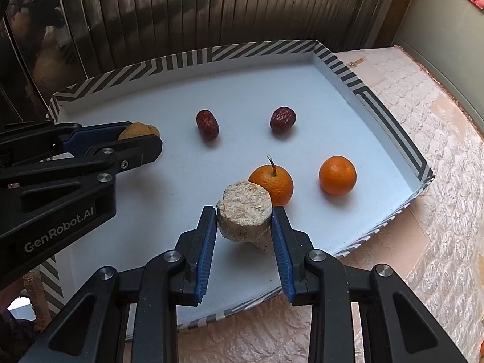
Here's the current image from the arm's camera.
Q1. Seen by the camera, which item is not farther right, the orange near (337, 175) or the pale crumbly round chunk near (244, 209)?
A1. the pale crumbly round chunk

Q2. In a horizontally flipped copy of this photo, which side would the orange near (337, 175) be on compared with the brown fruit near (208, 126), right or left?
A2. left

Q3. Does the pale crumbly round chunk fall short of being as close to the camera as the brown fruit near (208, 126)?
A3. no

